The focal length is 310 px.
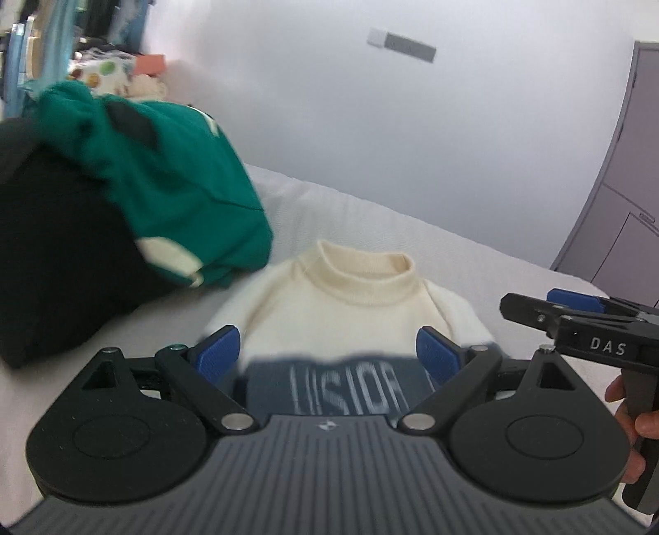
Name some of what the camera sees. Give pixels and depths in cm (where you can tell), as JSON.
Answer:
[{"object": "green garment", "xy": [165, 197]}, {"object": "white bed", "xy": [474, 263], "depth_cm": 48.0}, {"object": "grey cabinet", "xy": [618, 205]}, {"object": "cream sweater", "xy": [350, 313], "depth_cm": 33.9}]

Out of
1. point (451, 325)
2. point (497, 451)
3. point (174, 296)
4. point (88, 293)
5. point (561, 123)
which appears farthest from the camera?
point (561, 123)

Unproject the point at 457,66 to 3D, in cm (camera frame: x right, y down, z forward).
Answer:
(62.9, -94.6, 121.4)

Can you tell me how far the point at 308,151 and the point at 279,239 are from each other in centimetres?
131.3

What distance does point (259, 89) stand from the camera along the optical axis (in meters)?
1.487

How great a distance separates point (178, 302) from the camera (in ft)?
0.926

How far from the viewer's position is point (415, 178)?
5.091 ft

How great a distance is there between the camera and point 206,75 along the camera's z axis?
148.6 centimetres

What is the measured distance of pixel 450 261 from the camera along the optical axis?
1.522 feet

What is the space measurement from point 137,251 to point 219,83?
1.671 metres

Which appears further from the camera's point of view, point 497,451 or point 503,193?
point 503,193

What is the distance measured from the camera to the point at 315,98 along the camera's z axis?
4.790ft

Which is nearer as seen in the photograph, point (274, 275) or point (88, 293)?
point (88, 293)

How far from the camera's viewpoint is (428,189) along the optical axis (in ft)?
5.135

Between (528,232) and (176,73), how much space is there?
2.341m

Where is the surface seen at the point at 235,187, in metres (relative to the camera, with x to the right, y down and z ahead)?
(-0.110, -0.082, 0.340)

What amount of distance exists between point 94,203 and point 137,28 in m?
2.131

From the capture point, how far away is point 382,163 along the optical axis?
1553 mm
